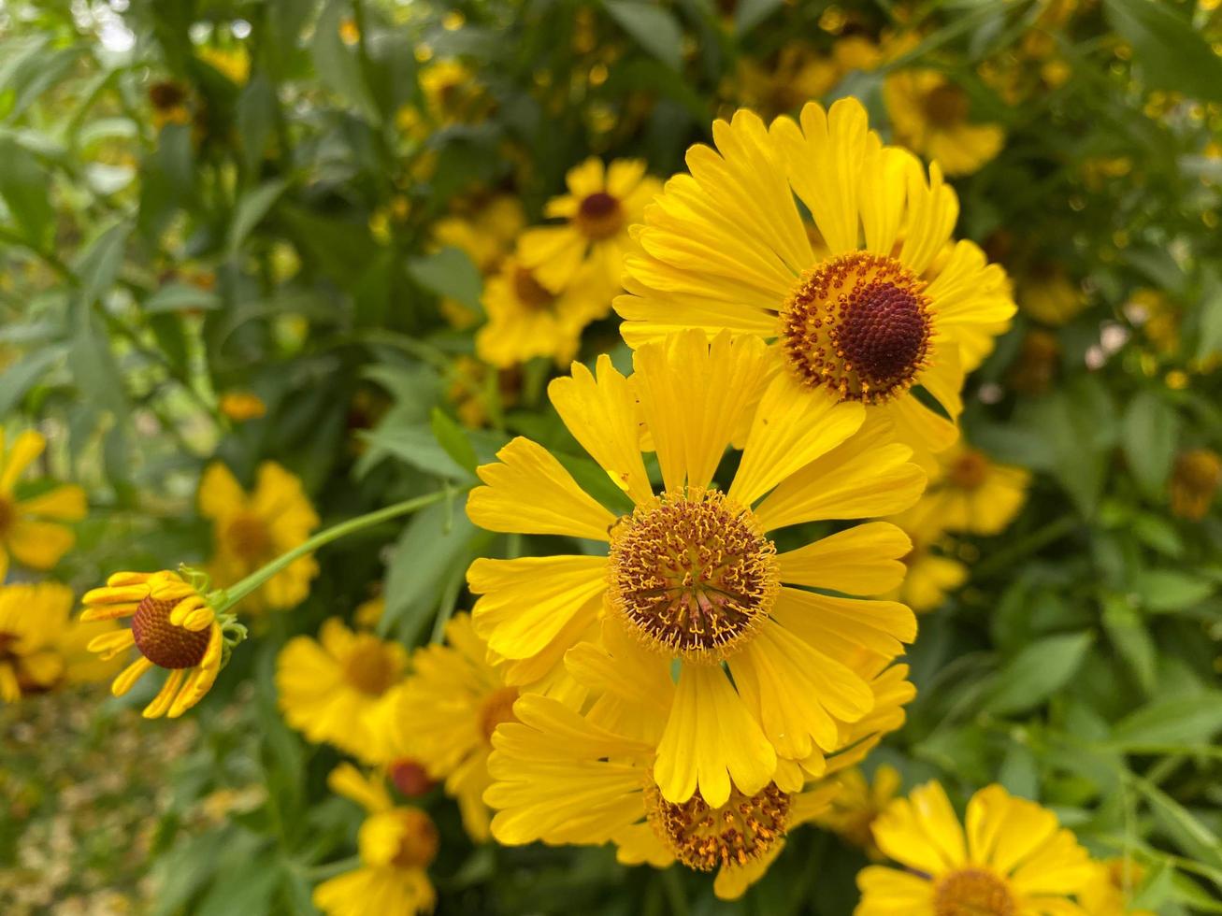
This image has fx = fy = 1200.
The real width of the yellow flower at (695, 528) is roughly 0.050 meters.
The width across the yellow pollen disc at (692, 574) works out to 0.019 meters.
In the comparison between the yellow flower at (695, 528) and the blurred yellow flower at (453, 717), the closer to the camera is the yellow flower.
